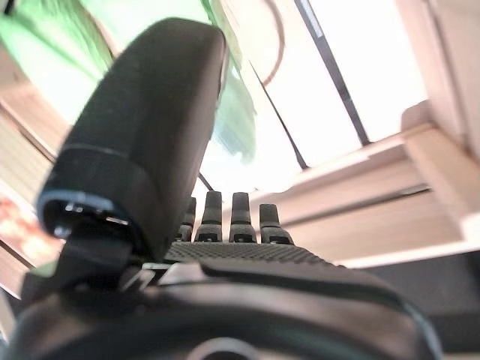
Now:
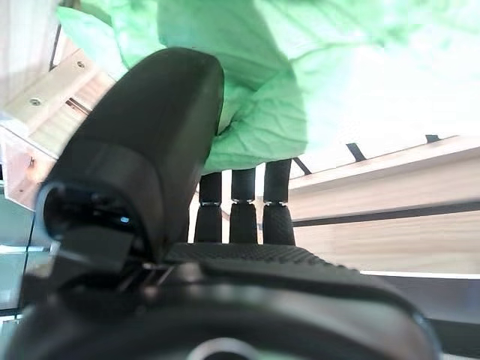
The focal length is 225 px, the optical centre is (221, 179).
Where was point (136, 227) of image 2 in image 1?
on the gripper
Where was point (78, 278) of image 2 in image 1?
on the gripper
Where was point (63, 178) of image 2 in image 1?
on the gripper
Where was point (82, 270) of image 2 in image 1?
on the gripper
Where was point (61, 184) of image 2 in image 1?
on the gripper
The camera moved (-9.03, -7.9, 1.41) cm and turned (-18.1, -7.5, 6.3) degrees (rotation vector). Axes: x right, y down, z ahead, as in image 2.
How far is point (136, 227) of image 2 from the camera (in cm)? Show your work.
Match in image 1: it moves with the camera, so can't triangulate
Estimated depth ≈ 5.4 cm
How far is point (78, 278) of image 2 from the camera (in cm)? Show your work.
Match in image 1: it moves with the camera, so can't triangulate
Estimated depth ≈ 4.9 cm
